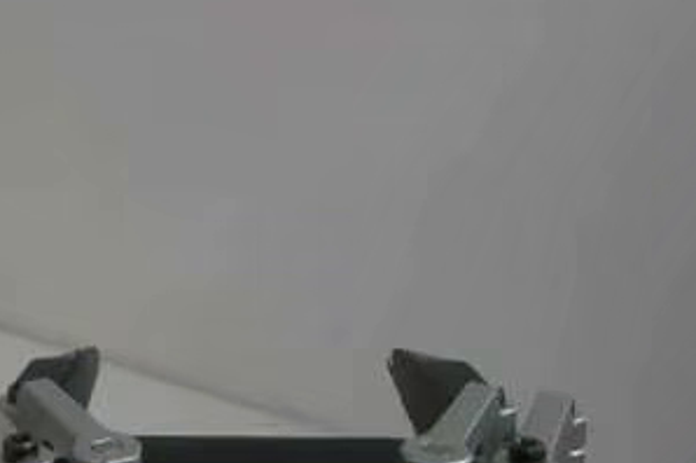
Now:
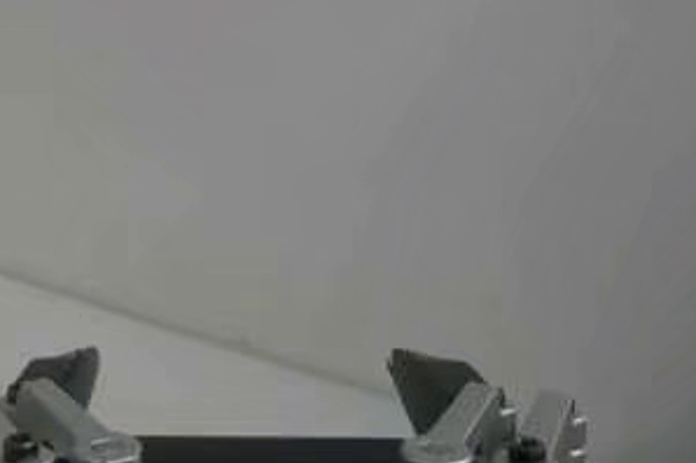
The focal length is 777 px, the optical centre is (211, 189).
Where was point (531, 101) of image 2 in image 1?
[576, 162]
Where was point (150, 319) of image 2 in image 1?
[197, 387]
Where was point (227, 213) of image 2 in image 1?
[271, 280]
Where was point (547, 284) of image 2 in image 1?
[601, 345]
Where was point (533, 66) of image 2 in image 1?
[577, 127]
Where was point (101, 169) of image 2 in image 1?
[144, 239]
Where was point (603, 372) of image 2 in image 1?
[663, 435]
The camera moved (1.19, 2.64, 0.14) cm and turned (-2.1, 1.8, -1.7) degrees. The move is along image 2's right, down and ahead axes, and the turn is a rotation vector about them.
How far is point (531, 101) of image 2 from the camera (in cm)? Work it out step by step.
Same point in image 1: (576, 162)
Lens distortion: small
Without the rotation = (576, 162) rotated by (2.1, -1.8, 1.7) degrees = (548, 144)
Shift in y = 144 - 101 = 43 px
Pixels from centre = 144 - 189 = -45 px
Depth = (focal length × move down - pixels from centre × move ahead) / shift = (777 × 2.64 - (-45) × 0.14) / 43 = (2051.28 - (-6.3)) / 43 = 2057.58 / 43 = 47.9 cm
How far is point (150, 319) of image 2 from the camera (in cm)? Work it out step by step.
Same point in image 1: (197, 387)
Lens distortion: small
Without the rotation = (197, 387) rotated by (2.1, -1.8, 1.7) degrees = (167, 356)
Shift in y = 356 - 319 = 37 px
Pixels from centre = 356 - 189 = 167 px
Depth = (focal length × move down - pixels from centre × move ahead) / shift = (777 × 2.64 - 167 × 0.14) / 37 = (2051.28 - 23.38) / 37 = 2027.9 / 37 = 54.8 cm
